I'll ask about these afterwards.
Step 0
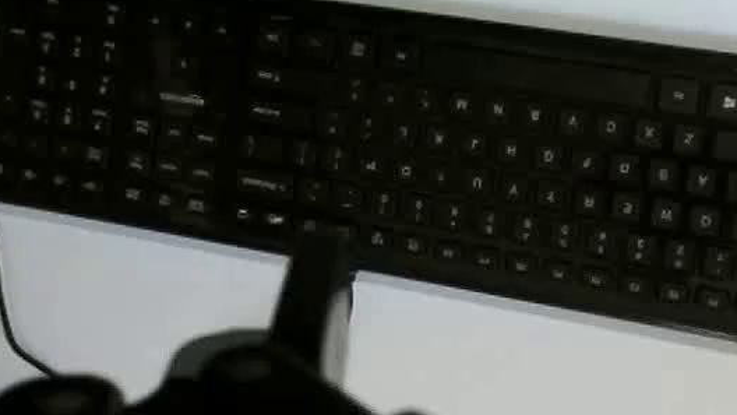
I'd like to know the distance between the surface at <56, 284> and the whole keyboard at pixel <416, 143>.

around 0.239 metres

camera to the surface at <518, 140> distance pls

around 0.512 metres

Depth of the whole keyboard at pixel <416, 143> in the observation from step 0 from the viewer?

around 0.527 metres

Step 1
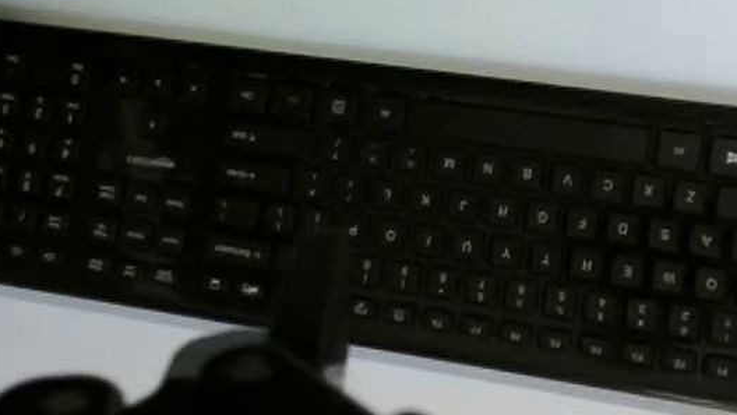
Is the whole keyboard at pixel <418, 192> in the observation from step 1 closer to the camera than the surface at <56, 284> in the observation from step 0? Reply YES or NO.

YES

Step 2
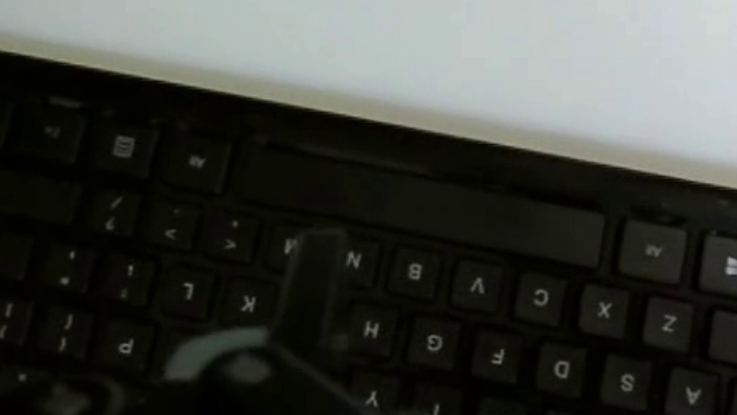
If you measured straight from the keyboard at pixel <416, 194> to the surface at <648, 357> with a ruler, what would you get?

around 0.083 metres

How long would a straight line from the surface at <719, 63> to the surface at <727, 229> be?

around 0.055 metres

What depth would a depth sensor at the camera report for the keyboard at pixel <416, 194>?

around 0.309 metres

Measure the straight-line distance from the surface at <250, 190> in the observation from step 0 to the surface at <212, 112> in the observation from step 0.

around 0.047 metres

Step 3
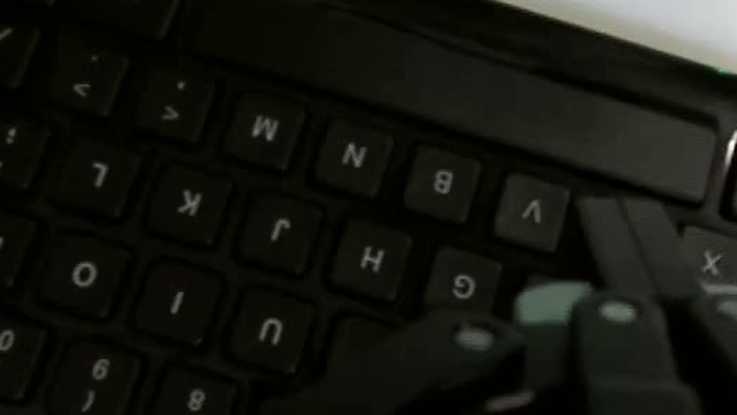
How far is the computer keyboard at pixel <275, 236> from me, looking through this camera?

around 0.205 metres

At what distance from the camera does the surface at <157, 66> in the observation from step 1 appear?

around 0.530 metres

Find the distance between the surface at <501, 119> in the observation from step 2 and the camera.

around 0.324 metres

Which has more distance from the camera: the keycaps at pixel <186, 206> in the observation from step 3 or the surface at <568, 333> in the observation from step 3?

the keycaps at pixel <186, 206> in the observation from step 3

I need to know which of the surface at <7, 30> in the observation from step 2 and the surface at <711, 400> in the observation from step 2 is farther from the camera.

the surface at <7, 30> in the observation from step 2

